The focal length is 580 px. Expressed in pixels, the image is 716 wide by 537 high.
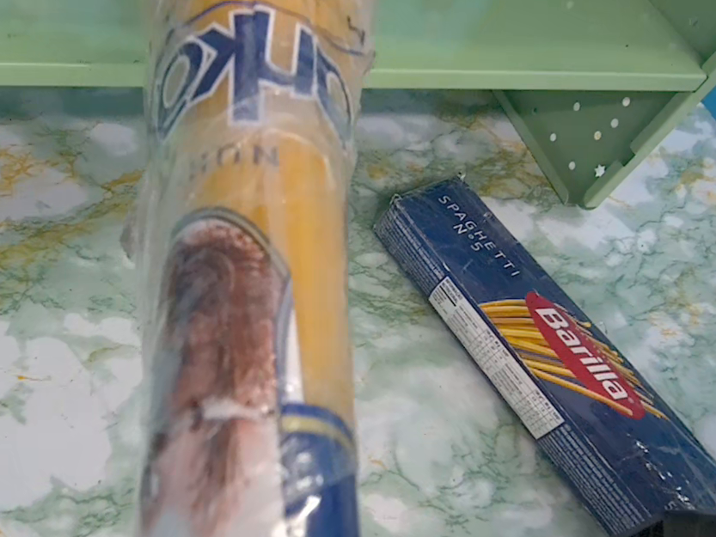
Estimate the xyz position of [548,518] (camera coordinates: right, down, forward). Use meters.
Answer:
(0.099, 0.128, 0.337)

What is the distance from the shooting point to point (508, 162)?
51.0cm

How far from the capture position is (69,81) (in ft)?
0.746

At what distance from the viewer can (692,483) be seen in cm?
32.9

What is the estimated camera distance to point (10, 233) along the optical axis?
30.6cm

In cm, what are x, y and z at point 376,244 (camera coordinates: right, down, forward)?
(0.9, -1.5, 40.8)

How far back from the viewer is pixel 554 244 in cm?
47.2

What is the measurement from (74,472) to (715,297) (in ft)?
1.541

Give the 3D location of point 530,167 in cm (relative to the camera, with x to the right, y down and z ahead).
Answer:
(13.3, -7.6, 51.7)

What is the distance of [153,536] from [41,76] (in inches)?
8.62

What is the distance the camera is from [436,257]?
1.221ft

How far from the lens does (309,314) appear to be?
3.00 inches

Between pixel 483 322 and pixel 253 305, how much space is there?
0.299 m

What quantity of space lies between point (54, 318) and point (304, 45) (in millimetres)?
251

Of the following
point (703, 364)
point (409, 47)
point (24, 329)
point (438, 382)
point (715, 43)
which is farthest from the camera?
point (703, 364)

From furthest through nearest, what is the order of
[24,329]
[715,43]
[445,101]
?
[445,101]
[715,43]
[24,329]

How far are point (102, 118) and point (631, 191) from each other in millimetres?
431

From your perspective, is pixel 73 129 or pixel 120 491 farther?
pixel 73 129

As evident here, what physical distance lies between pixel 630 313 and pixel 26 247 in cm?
40.9

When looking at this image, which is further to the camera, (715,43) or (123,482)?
(715,43)

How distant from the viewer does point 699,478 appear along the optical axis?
1.093ft

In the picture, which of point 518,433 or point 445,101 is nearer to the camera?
point 518,433

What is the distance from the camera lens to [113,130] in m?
0.380
